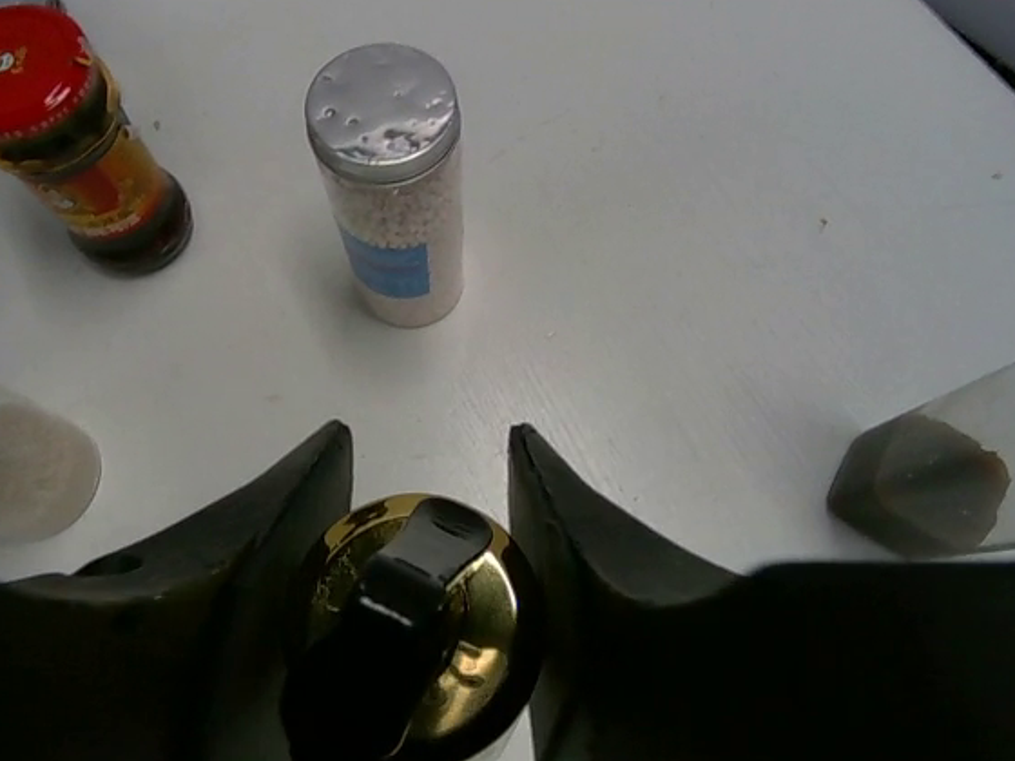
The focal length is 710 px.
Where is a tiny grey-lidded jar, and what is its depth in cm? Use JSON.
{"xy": [383, 122], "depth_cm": 25.8}
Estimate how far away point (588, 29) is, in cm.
46.4
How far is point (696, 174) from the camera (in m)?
0.425
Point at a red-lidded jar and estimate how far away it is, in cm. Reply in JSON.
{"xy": [17, 78], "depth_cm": 28.4}
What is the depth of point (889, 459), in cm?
31.0
